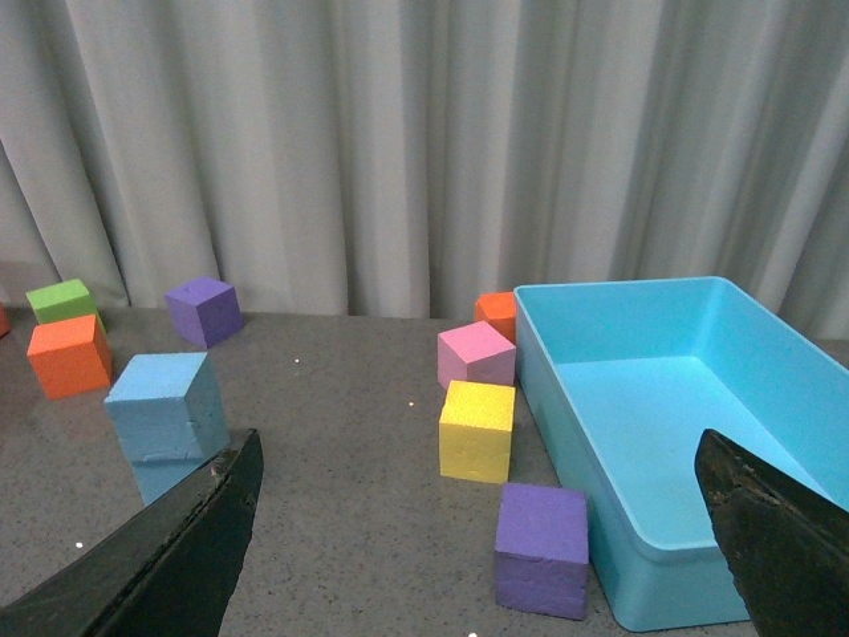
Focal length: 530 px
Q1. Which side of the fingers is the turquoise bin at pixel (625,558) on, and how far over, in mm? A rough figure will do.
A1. About 112 mm right, I think.

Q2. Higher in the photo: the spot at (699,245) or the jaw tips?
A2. The spot at (699,245) is higher in the photo.

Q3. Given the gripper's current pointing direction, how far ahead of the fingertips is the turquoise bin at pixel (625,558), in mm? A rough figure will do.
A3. Approx. 128 mm.

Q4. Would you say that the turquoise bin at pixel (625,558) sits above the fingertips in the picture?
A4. No.

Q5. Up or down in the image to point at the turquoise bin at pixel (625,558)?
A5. Shift down, then it points at the turquoise bin at pixel (625,558).

